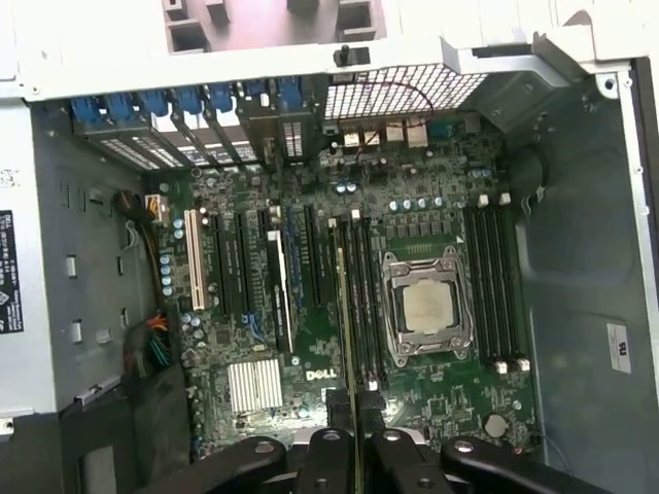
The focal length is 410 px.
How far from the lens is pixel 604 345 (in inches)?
10.77

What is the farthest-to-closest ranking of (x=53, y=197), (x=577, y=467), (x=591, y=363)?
(x=577, y=467), (x=591, y=363), (x=53, y=197)

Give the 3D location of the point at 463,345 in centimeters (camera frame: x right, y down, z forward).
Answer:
(12.1, 8.4, 36.5)

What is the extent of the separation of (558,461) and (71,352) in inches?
15.25

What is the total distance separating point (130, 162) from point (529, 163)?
0.325 meters

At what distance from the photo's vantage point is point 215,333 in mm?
358

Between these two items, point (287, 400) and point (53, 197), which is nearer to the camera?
point (53, 197)

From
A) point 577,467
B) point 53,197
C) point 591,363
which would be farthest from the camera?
point 577,467

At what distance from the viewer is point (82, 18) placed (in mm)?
381

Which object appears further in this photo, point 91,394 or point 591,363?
point 591,363

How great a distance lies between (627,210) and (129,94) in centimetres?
30.3

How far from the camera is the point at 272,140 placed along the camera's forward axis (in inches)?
11.69

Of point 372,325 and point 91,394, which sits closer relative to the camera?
point 91,394

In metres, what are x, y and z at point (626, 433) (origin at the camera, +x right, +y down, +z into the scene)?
(0.195, 0.119, 0.264)

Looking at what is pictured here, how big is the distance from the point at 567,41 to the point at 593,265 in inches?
5.71

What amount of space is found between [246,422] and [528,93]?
0.339m

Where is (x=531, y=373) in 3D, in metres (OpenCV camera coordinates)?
(0.186, 0.111, 0.370)

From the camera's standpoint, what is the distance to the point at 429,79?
273 millimetres

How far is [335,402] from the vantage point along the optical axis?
150 mm

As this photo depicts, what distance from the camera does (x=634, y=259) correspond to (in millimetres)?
237

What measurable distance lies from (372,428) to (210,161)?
28.1 centimetres

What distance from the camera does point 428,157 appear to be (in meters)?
0.373

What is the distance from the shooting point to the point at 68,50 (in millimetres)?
380
